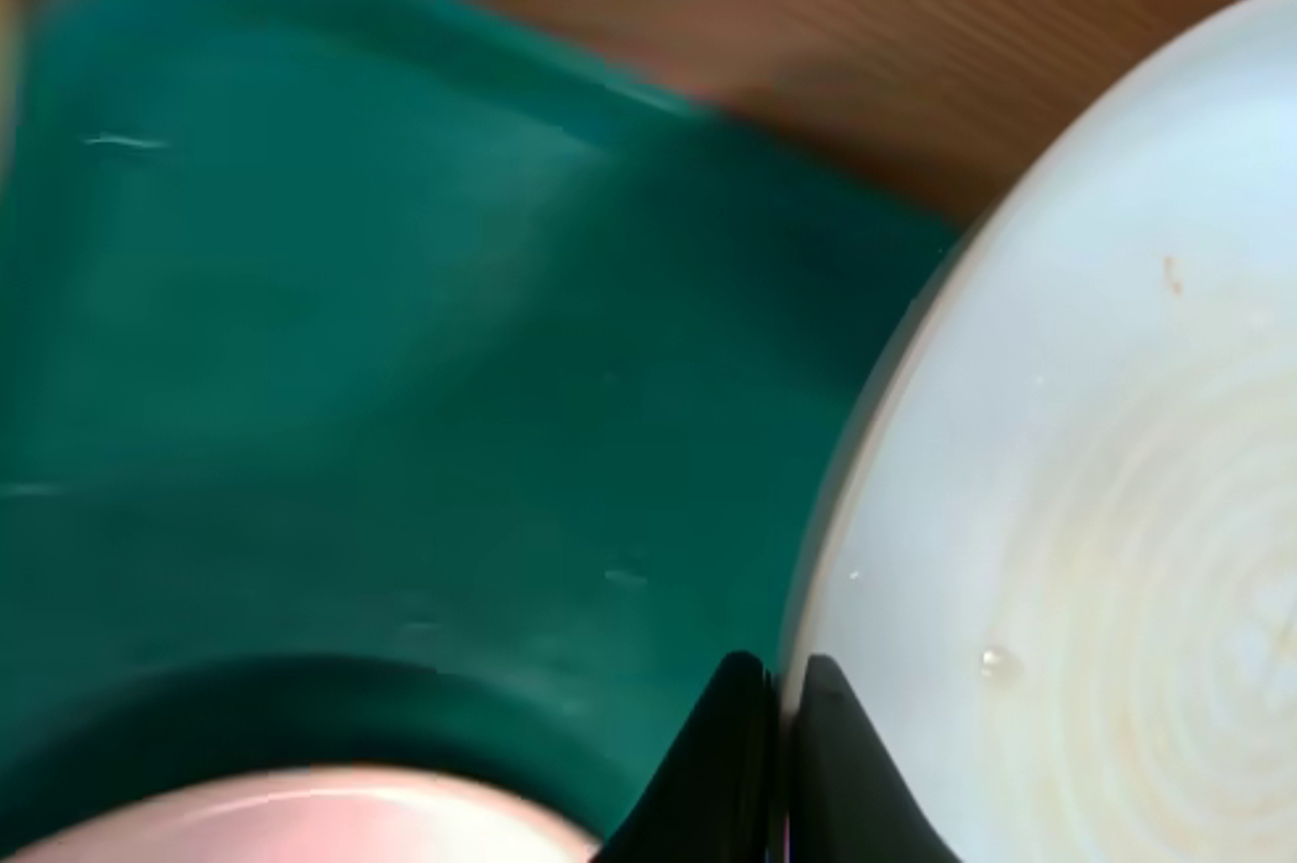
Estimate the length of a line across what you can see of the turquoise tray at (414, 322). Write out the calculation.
Physical span ≈ 18.2 cm
Edge pixels: (217, 775), (534, 35)
Span in the image = √((534 - 217)² + (775 - 35)²) = 805 px
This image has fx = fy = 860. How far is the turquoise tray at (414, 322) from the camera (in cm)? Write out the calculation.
Depth = focal length × physical span / span in the image = 860 × 18.2 / 805 = 19.4 cm
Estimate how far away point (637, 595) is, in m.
0.221
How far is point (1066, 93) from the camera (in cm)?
24.7
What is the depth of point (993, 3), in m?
0.234
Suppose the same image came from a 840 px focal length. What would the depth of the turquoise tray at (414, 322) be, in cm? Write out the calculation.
Depth = focal length × physical span / span in the image = 840 × 18.2 / 805 = 19.0 cm
